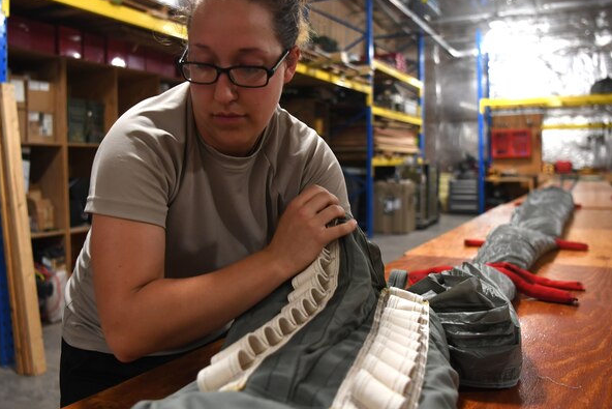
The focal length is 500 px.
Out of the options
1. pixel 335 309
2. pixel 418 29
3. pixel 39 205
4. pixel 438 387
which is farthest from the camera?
pixel 418 29

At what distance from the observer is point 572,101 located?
8.22m

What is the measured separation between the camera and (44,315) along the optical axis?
3.42m

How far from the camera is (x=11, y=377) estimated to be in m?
2.67

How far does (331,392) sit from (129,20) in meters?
3.14

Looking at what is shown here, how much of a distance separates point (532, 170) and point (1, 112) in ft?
27.6

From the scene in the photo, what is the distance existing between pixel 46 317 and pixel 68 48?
1.86 m

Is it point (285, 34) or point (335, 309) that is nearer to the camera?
point (335, 309)

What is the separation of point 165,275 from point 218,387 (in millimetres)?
485

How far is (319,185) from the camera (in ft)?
3.71

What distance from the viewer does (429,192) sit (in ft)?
28.5

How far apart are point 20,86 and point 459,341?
3339 millimetres

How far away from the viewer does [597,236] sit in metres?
2.42

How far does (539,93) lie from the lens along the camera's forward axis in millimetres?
10777

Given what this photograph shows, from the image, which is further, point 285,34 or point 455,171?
point 455,171

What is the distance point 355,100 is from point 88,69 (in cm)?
413

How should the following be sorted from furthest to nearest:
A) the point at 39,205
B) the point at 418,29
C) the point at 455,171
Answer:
the point at 455,171
the point at 418,29
the point at 39,205

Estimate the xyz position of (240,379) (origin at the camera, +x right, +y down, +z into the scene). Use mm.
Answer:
(-84, 224, 649)

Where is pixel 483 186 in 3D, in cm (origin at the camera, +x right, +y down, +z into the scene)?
(315, -32, 887)

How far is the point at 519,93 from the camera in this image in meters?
10.9

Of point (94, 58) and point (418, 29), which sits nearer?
point (94, 58)

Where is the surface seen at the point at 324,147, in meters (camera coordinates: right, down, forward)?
(0.04, -0.14, 1.21)

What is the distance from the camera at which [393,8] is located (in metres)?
9.12
